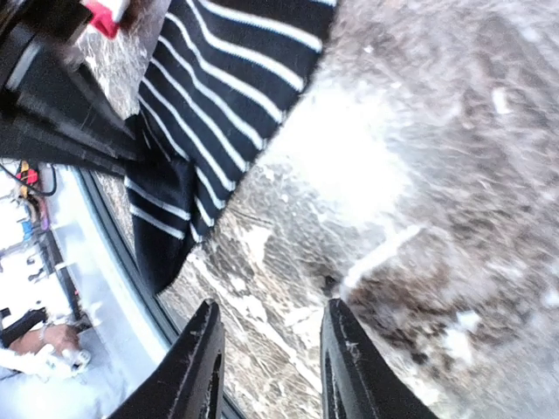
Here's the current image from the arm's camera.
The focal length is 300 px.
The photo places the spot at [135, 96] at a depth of one hundred forty-seven millimetres.
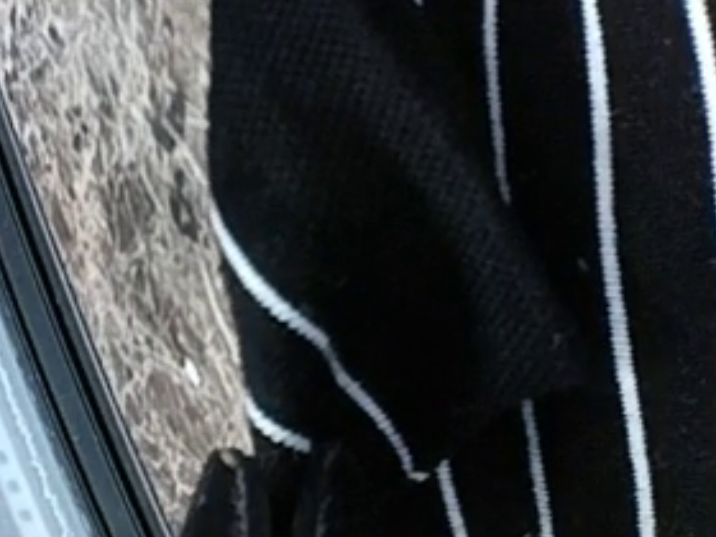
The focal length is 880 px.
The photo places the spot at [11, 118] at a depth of two hundred millimetres.
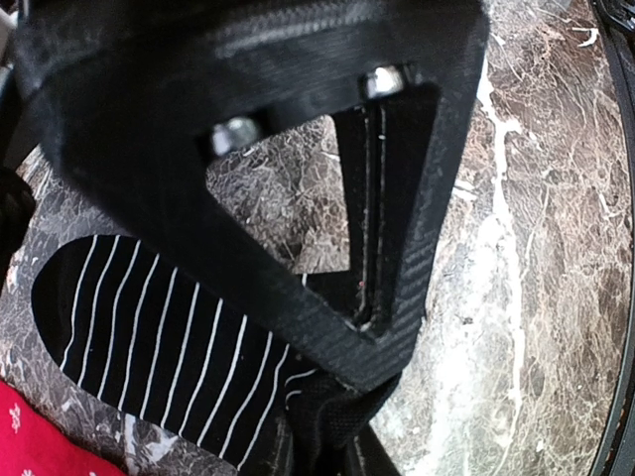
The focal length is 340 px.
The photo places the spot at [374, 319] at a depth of sixty-eight millimetres.
